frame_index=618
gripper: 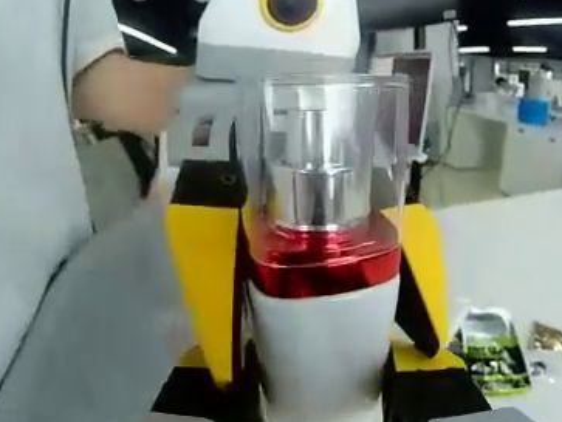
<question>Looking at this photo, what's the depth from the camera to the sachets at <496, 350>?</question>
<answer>0.313 m</answer>
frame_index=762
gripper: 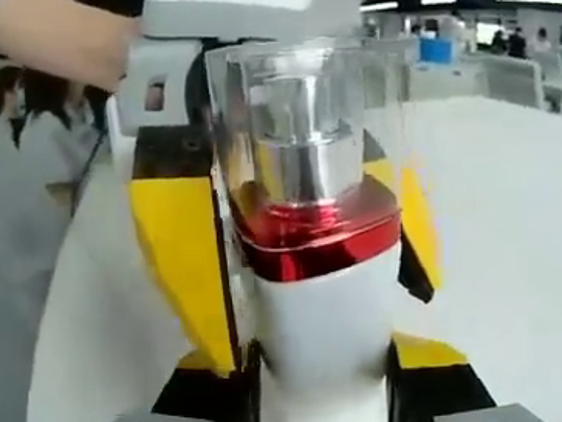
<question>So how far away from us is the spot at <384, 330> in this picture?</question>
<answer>0.082 m</answer>
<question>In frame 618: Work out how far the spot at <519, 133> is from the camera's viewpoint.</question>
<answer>2.254 m</answer>
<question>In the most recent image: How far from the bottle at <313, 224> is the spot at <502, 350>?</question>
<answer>0.175 m</answer>
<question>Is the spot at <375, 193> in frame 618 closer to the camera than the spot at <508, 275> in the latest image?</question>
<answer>Yep</answer>
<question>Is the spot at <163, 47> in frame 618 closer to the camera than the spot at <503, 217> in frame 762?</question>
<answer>Nope</answer>
